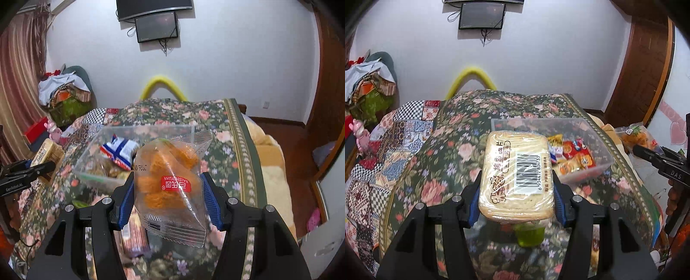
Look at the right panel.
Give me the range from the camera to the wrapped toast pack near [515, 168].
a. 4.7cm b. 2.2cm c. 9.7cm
c
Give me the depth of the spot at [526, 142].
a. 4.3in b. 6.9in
a
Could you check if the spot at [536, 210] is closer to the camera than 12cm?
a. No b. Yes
b
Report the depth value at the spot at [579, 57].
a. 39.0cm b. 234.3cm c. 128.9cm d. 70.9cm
c
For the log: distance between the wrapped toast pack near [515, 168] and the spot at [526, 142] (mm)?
25mm
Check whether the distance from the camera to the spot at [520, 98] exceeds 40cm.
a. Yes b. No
a
